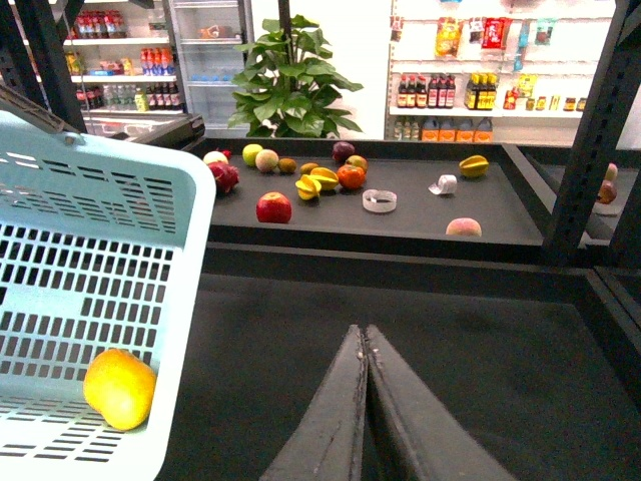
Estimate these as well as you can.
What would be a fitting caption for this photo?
A pale shopping basket stands by dark display shelves in a store stocked with fruit and bottles.
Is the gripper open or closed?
It can't be clearly told from this photo, as no pair of fingers is plainly visible.
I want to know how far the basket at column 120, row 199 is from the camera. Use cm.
roughly 42.2 centimeters
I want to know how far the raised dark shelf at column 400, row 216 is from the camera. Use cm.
roughly 107.0 centimeters
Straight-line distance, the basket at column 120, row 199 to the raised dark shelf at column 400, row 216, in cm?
roughly 77.5 centimeters
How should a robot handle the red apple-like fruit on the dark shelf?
Grip it gently to avoid bruising.
